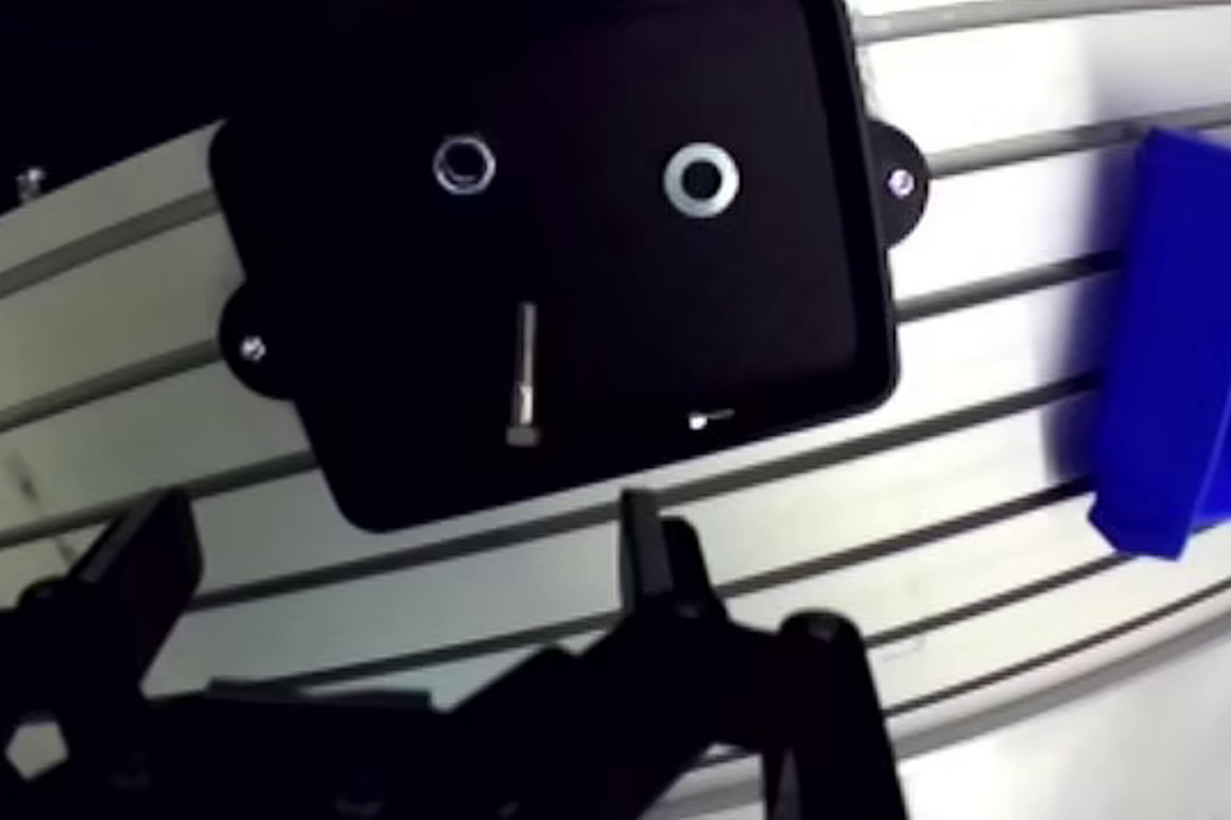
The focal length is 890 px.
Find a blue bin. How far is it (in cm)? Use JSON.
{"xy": [1220, 398], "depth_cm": 23.7}
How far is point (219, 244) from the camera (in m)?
0.277
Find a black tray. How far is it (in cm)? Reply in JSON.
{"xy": [717, 338], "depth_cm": 29.2}
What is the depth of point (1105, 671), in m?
0.382
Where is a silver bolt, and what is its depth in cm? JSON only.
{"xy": [899, 182], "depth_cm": 26.6}
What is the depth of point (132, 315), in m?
0.285
